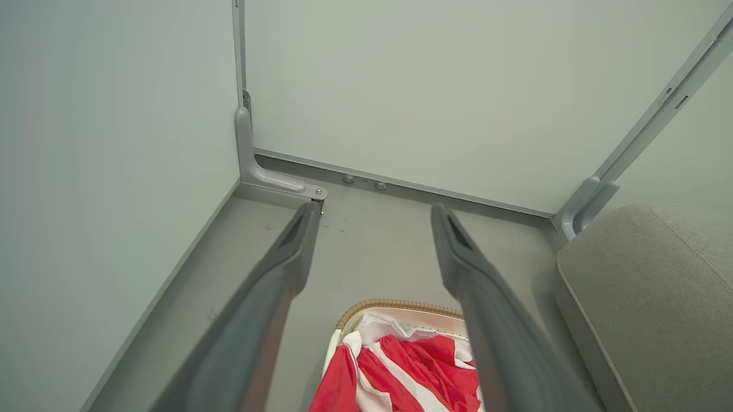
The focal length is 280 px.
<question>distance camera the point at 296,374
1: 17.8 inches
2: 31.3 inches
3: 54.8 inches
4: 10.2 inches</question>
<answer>1: 17.8 inches</answer>
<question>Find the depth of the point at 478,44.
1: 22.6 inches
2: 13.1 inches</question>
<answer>1: 22.6 inches</answer>
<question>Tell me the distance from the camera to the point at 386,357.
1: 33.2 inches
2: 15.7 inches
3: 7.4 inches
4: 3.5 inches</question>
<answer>2: 15.7 inches</answer>
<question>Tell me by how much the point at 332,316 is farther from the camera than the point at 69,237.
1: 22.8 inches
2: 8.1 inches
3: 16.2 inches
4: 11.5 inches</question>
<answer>4: 11.5 inches</answer>
